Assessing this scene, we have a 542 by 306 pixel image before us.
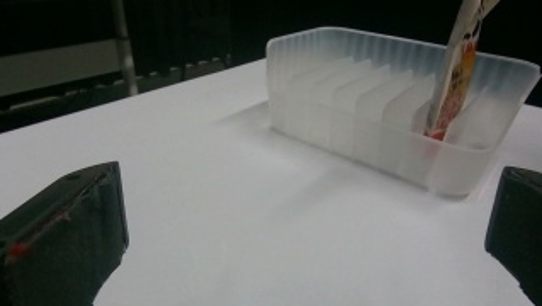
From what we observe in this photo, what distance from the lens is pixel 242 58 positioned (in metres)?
1.68

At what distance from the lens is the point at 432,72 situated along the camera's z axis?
40.5 cm

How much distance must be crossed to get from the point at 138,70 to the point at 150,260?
242.4 cm

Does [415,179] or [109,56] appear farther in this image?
[109,56]

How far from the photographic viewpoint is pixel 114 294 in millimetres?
215

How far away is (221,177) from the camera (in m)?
0.33

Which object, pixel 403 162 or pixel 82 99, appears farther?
pixel 82 99

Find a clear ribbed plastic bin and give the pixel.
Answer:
[386,121]

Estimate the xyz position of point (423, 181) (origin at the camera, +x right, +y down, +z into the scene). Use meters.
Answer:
(0.130, 0.024, 0.313)

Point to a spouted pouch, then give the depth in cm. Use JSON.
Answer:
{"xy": [456, 70], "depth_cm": 28.3}

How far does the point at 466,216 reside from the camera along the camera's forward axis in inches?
11.32

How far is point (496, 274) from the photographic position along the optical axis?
0.776 ft

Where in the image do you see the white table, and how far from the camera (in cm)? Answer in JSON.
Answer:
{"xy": [269, 267], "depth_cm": 23.6}

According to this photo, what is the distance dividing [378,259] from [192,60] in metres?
2.68

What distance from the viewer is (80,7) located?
6.194 feet

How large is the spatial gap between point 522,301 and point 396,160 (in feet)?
0.45

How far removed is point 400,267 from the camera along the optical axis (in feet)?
0.79

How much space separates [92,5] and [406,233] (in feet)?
6.95

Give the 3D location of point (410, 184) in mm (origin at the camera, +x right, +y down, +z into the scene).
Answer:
(123, 28, 326)

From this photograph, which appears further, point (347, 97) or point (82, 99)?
point (82, 99)
